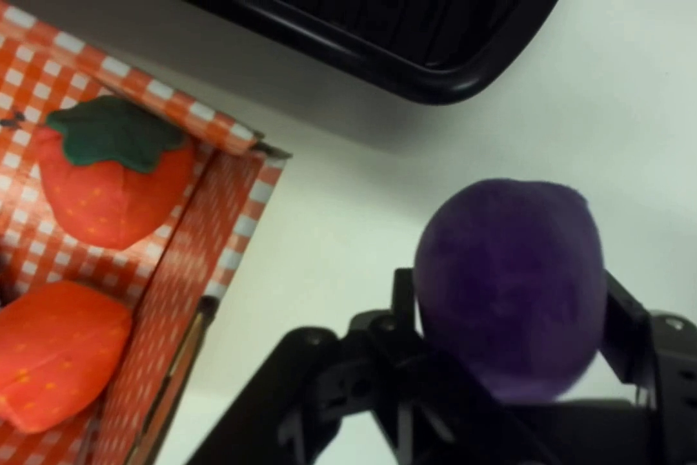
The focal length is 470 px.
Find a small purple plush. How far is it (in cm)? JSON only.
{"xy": [510, 226], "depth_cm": 12.6}
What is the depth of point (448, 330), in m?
0.127
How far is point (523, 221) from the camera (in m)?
0.126
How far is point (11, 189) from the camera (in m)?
0.198
